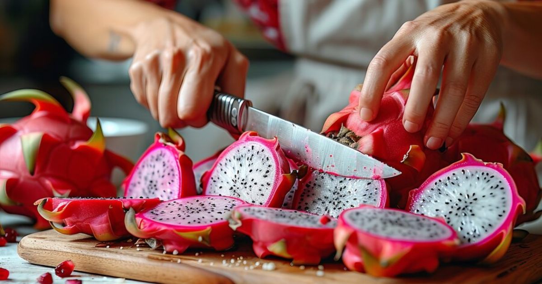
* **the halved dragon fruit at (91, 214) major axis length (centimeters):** 9.8
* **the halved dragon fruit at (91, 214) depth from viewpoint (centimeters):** 73.9
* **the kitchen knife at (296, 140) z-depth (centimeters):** 79.8
